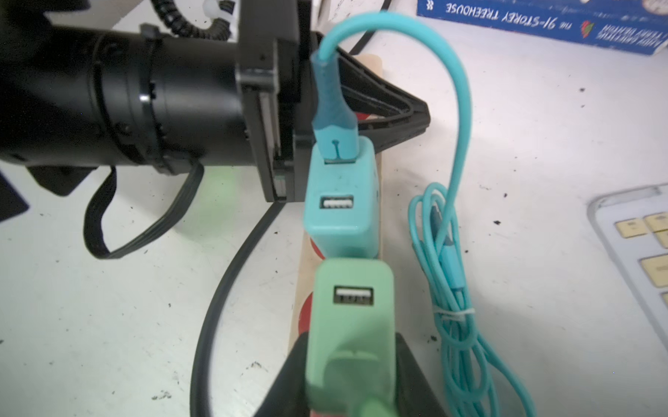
Give the depth of pixel 59,143 relative to the camera. Use centimeters. A rough figure will do. Leave out the unit.
11
Verify: pixel 390,376 has smaller depth from the camera than pixel 596,6.
Yes
How far into the scene is pixel 573,213, counting from the camera (centimeters)? A rough figure will do. Leave out the unit.
15
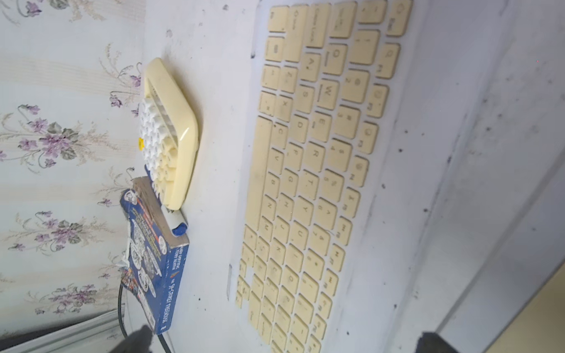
Give the depth of pixel 41,102 relative to the camera. Use centimeters. A rough figure will do. Leave out the unit.
44
Verify: pixel 232,349 has smaller depth from the camera than pixel 22,31.
Yes
How far into the scene is pixel 331,142, counting from the camera (centimeters)? A rough figure will do. Leave out the unit.
16
